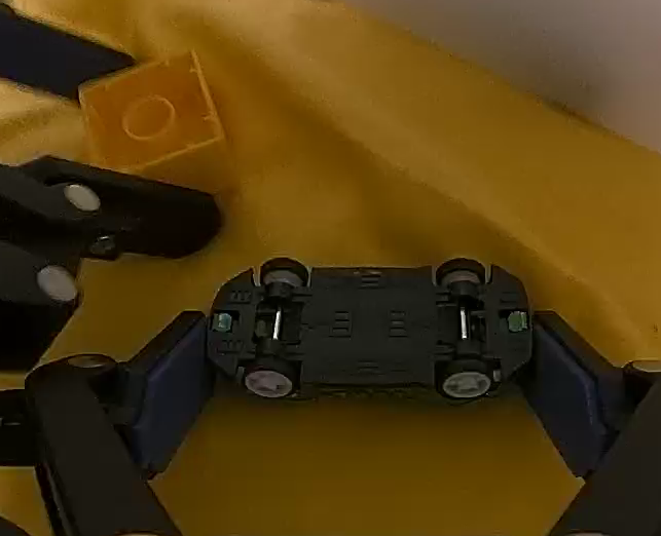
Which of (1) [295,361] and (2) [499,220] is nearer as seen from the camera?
(1) [295,361]

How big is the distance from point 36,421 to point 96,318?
0.092m

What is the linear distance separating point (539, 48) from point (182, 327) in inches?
4.41

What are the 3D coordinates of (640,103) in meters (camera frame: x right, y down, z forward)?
(0.074, -0.038, 0.170)

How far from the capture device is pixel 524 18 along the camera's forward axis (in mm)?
172

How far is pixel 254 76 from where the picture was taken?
19.7cm

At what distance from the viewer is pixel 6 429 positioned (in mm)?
88

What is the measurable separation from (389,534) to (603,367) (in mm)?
62

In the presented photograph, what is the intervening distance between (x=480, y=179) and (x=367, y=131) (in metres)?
0.030

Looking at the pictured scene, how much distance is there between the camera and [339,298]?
138mm

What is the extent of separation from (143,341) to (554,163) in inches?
4.20

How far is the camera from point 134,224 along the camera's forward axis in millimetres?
160

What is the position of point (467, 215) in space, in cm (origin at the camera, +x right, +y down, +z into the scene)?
(3.1, -1.2, 17.4)

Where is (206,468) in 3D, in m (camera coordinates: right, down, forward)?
(-0.026, 0.043, 0.157)

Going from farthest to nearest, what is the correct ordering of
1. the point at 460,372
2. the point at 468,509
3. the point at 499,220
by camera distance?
the point at 499,220 > the point at 468,509 > the point at 460,372

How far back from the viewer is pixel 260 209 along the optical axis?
18.1 cm

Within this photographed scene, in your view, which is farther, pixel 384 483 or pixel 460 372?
pixel 384 483

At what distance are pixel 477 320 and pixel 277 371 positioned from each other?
3.6cm

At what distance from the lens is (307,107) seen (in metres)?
0.192

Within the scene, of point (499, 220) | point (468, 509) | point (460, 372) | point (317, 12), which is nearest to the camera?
point (460, 372)

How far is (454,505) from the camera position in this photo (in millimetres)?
149

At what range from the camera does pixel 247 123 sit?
0.190 m

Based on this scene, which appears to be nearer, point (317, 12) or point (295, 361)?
point (295, 361)
